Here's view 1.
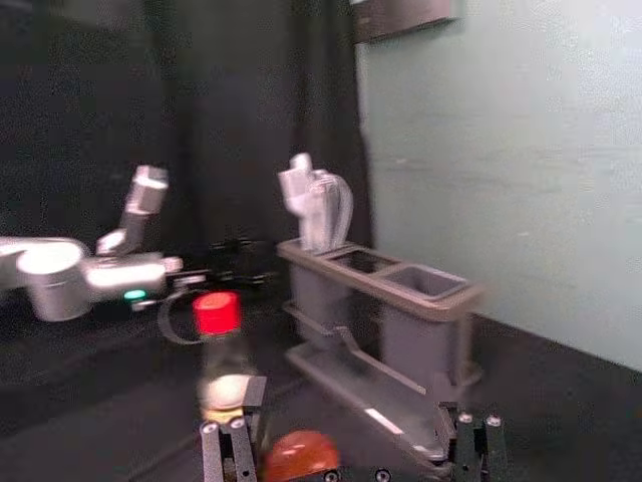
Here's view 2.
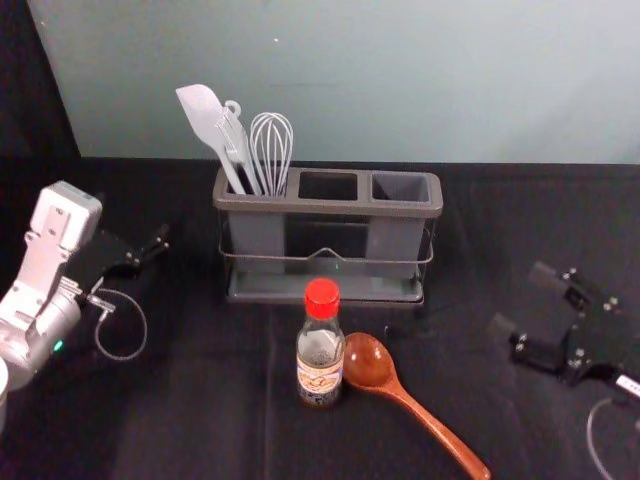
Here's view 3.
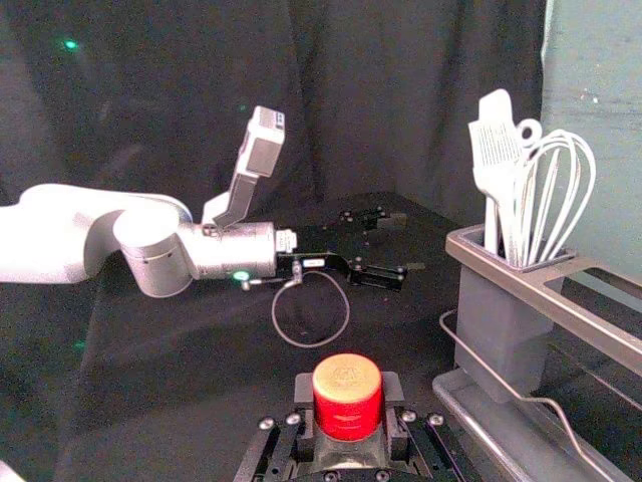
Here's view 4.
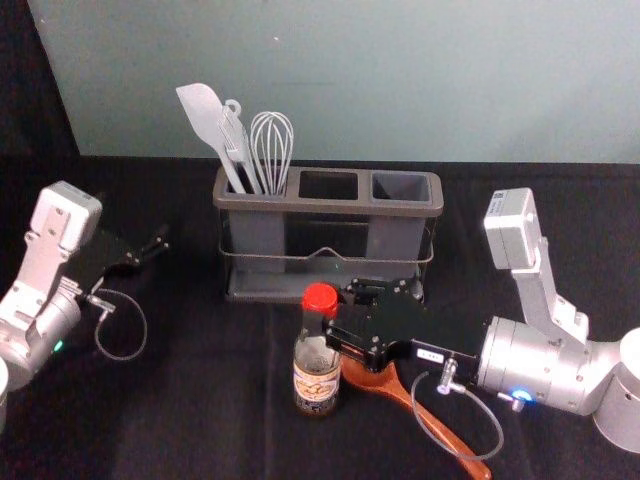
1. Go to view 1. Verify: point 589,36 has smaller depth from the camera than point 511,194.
Yep
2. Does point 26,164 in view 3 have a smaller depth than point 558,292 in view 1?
Yep
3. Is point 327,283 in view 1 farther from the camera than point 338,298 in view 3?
Nope
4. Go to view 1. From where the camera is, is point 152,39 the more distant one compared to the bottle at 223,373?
Yep
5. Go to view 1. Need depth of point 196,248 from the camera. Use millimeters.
1027 mm
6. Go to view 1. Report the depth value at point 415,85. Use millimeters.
958 mm
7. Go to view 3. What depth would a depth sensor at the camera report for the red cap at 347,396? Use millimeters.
131 mm
